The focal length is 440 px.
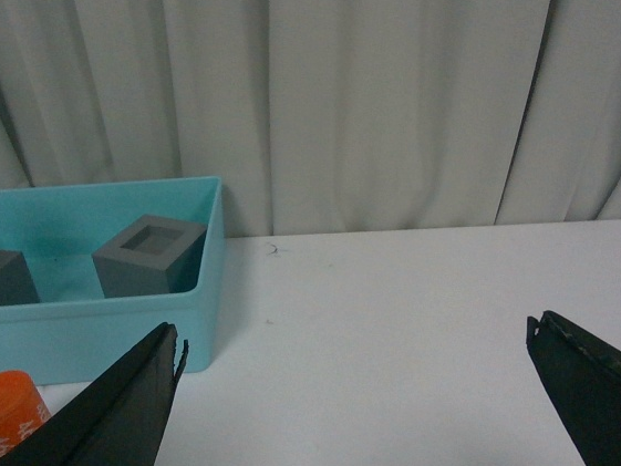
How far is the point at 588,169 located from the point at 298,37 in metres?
0.433

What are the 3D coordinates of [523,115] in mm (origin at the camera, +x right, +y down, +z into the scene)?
(264, -146, 548)

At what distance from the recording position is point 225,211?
600 millimetres

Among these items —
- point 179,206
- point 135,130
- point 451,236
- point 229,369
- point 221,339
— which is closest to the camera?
point 229,369

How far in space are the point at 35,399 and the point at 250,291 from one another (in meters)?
0.252

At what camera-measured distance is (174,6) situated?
17.32 inches

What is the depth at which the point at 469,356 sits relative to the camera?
436mm

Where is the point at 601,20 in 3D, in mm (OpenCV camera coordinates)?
(310, -227, 469)

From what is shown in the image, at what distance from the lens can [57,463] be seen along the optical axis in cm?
6.1

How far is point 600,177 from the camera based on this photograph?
61.6 cm

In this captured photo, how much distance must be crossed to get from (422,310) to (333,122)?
0.240 metres

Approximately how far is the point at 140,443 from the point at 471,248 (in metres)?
0.567

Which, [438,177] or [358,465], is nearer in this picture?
[358,465]

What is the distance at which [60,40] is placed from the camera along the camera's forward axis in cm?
46.6

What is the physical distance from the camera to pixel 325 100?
1.653 feet

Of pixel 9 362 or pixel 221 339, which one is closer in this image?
pixel 9 362

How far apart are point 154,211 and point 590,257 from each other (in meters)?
0.567

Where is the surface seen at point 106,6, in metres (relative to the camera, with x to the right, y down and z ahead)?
(-0.208, -0.232, 0.439)

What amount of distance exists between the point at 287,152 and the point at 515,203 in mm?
330

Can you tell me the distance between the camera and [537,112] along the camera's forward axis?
53.2cm

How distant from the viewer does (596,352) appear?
83 millimetres

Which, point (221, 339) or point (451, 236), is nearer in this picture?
point (221, 339)

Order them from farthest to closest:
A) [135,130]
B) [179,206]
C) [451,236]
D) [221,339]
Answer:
[451,236] → [179,206] → [135,130] → [221,339]
